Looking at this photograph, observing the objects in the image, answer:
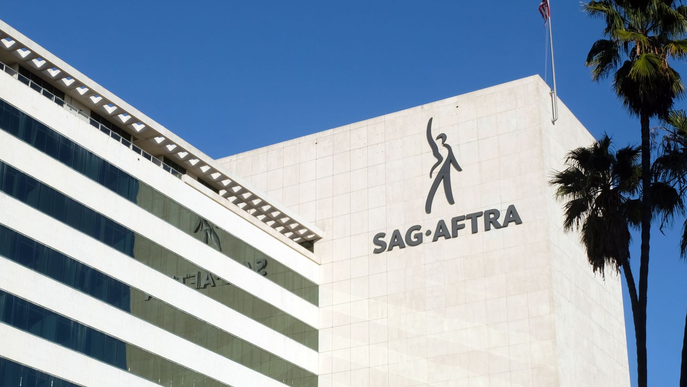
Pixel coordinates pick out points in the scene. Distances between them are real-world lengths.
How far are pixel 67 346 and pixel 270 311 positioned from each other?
18039 mm

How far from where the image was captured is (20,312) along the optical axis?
158 feet

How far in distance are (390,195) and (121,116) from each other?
21255 millimetres

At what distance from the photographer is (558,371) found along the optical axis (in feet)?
202

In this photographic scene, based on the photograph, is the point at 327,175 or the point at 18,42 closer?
the point at 18,42

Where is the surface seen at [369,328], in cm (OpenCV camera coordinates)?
(165, 864, 6864)

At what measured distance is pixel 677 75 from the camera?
39080mm

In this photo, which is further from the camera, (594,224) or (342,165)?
(342,165)

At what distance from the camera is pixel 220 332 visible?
61269 millimetres

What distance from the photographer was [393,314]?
224 ft

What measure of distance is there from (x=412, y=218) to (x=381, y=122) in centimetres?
786

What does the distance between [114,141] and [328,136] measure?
2244cm

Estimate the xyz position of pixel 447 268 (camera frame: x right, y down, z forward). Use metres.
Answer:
(6.56, 4.72, 67.43)

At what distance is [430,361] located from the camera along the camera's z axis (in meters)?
65.7

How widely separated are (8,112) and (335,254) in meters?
28.2

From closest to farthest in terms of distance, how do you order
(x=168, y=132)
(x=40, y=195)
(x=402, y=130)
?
(x=40, y=195)
(x=168, y=132)
(x=402, y=130)

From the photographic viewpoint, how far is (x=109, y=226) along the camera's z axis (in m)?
54.7

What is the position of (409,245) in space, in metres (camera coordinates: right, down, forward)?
(4.30, 3.39, 69.44)

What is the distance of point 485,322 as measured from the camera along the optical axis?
64719 mm

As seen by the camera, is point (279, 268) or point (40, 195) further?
point (279, 268)

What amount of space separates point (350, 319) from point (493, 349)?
10.3m

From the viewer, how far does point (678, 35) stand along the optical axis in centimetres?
4004

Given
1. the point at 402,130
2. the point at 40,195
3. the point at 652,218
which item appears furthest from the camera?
the point at 402,130
